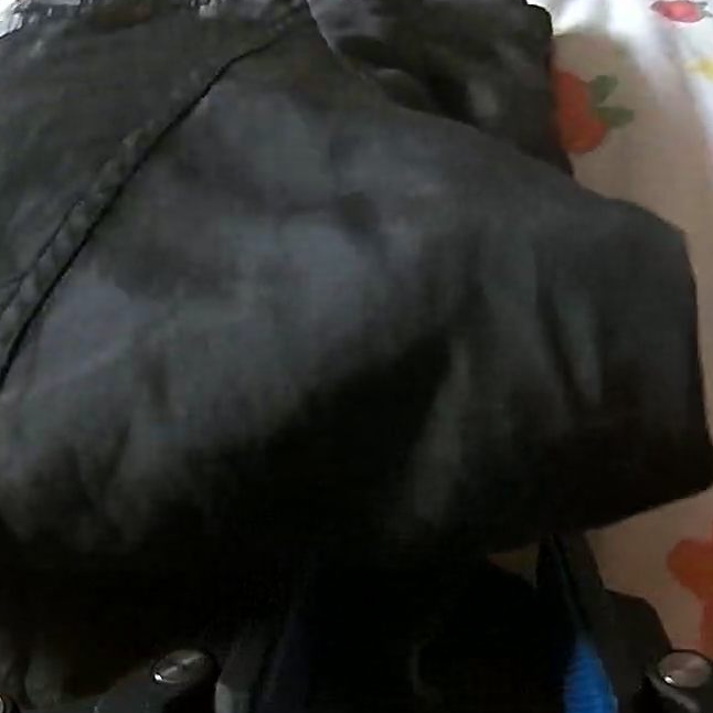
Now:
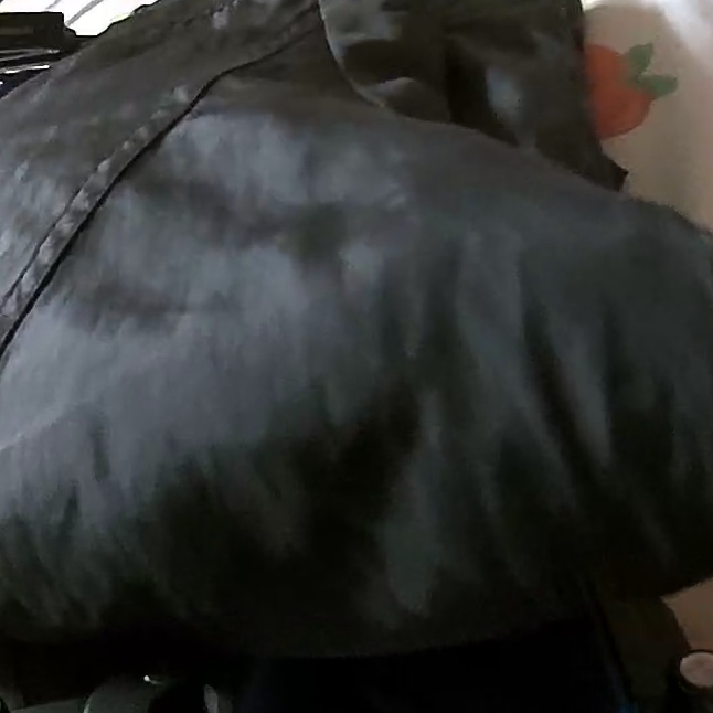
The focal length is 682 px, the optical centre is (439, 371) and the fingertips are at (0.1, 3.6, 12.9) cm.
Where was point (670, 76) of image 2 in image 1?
[628, 108]
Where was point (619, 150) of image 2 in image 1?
[581, 167]
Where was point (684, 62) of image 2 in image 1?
[643, 96]
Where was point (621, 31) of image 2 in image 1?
[587, 60]
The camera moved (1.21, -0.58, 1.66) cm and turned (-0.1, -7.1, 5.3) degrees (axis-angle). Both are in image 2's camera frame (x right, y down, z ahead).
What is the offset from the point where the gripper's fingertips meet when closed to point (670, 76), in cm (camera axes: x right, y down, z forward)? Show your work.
Same point in image 1: (628, 108)
Lens distortion: too large to triangulate
Depth by eye ~ 23.3 cm
Right of the camera ~ 8.8 cm
Down from the camera ~ -11.3 cm
Offset = (right, down, depth) - fingertips = (8.8, -11.3, 23.3) - (0.1, 3.6, 12.9) = (8.7, -14.9, 10.4) cm
Would the fingertips close on that exact spot? no
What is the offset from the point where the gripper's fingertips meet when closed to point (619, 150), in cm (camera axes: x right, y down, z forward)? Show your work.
Same point in image 1: (581, 167)
Lens distortion: too large to triangulate
Depth by eye ~ 21.4 cm
Right of the camera ~ 6.0 cm
Down from the camera ~ -7.4 cm
Offset = (right, down, depth) - fingertips = (6.0, -7.4, 21.4) - (0.1, 3.6, 12.9) = (5.9, -11.0, 8.5) cm
Would the fingertips close on that exact spot? no
